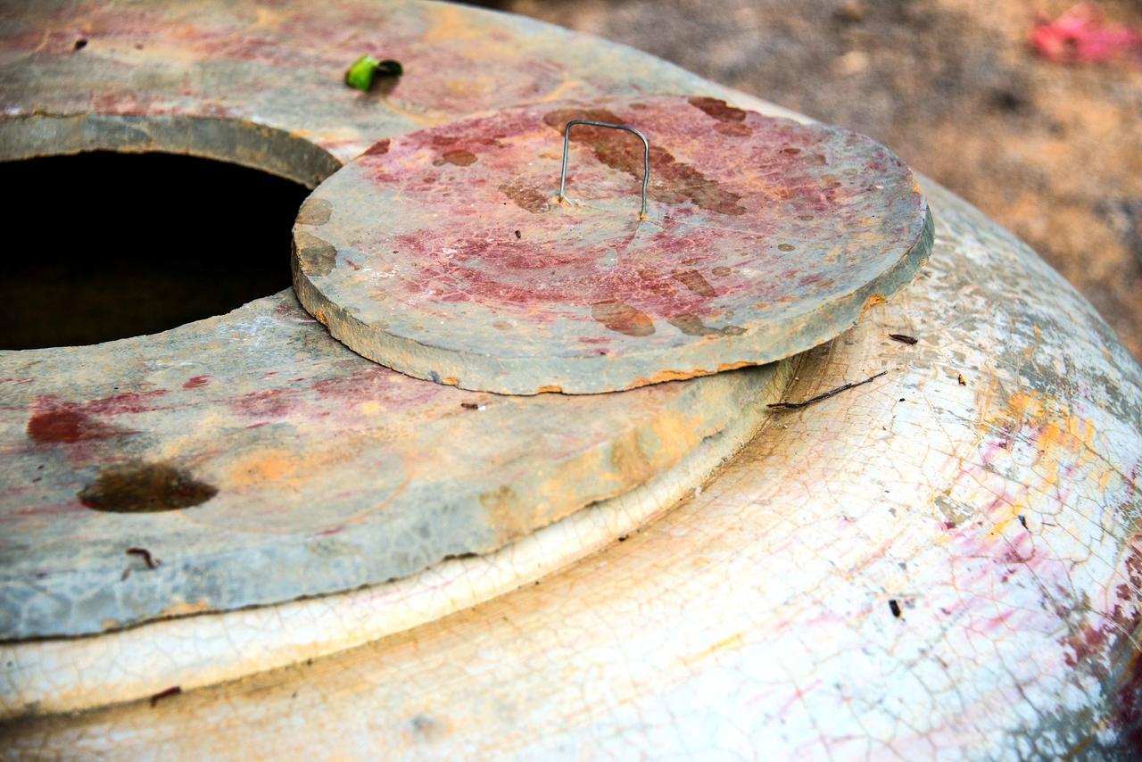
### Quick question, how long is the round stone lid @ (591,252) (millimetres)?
488 mm

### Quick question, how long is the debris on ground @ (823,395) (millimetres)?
93 mm

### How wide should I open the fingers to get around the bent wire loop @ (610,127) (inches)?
2.9 in

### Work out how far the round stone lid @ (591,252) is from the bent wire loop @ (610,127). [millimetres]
128 mm

